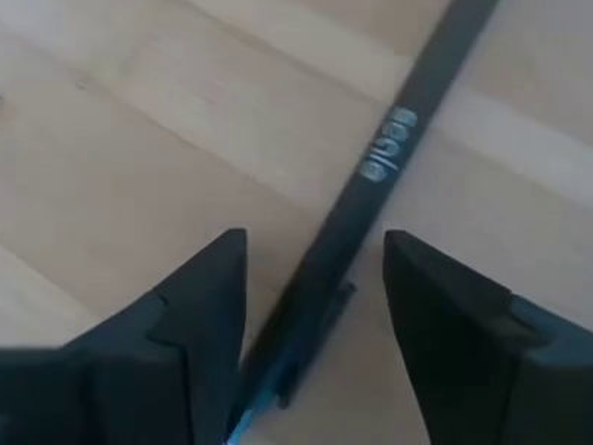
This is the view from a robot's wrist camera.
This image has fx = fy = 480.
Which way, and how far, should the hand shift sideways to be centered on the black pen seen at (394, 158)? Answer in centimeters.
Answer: 1.7 cm to the right
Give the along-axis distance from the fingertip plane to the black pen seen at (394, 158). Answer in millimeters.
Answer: 10 mm
